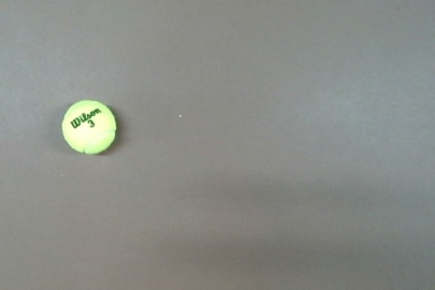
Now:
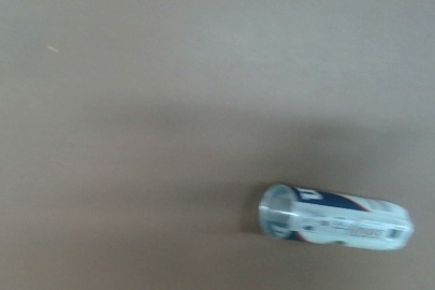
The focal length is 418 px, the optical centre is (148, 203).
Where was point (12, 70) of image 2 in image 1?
[147, 133]
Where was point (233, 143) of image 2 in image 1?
[342, 197]
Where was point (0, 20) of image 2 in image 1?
[141, 95]
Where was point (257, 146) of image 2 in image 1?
[366, 200]
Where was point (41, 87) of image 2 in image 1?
[169, 147]
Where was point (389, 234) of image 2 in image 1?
out of view
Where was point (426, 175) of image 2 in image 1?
out of view
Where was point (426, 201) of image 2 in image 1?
out of view
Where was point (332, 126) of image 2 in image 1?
out of view
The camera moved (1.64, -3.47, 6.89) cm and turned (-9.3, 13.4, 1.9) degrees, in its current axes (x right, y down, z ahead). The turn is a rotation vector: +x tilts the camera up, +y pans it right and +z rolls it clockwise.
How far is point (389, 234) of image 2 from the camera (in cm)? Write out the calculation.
Same point in image 1: out of view, so can't triangulate
Estimated depth ≈ 58.6 cm
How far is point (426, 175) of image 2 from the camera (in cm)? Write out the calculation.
Same point in image 1: out of view, so can't triangulate
Estimated depth ≈ 66.2 cm
